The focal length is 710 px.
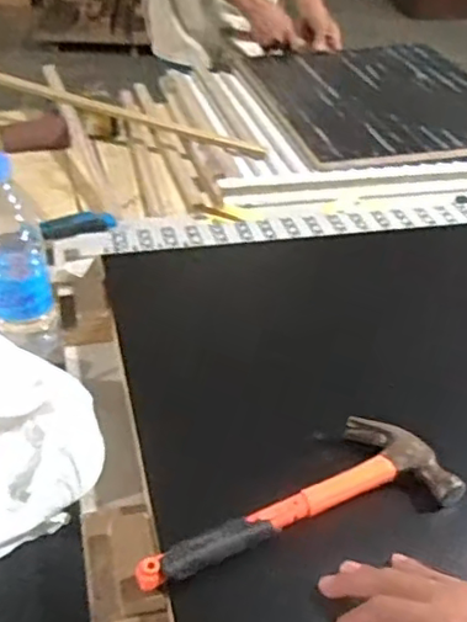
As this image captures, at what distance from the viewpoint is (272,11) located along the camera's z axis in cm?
159.0

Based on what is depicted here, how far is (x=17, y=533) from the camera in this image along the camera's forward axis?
551mm

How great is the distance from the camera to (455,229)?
0.93 m

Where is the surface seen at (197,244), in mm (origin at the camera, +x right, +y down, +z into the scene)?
(-43, -77, 875)

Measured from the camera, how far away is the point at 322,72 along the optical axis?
1514 millimetres

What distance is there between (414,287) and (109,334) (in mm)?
358

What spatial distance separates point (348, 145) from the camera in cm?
122.3

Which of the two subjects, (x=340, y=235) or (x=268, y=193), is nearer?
(x=340, y=235)

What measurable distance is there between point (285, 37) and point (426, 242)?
2.858 ft

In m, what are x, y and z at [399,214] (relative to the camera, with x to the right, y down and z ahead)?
(0.219, -0.123, 0.960)

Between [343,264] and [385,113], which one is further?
[385,113]

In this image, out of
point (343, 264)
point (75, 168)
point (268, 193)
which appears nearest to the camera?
point (343, 264)

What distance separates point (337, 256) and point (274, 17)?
901 mm

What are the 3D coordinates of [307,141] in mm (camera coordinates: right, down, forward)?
(122, -273, 1219)

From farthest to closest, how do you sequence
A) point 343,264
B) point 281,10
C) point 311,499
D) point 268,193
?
1. point 281,10
2. point 268,193
3. point 343,264
4. point 311,499

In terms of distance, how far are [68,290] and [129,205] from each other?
30.0 centimetres

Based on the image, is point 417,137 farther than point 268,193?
Yes

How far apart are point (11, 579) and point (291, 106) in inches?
40.04

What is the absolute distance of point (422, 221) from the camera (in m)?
0.95

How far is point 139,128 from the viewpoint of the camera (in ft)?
4.16

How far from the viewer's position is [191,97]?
1387 millimetres

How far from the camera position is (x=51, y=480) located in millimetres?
557

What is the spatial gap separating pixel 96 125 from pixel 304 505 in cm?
91.1
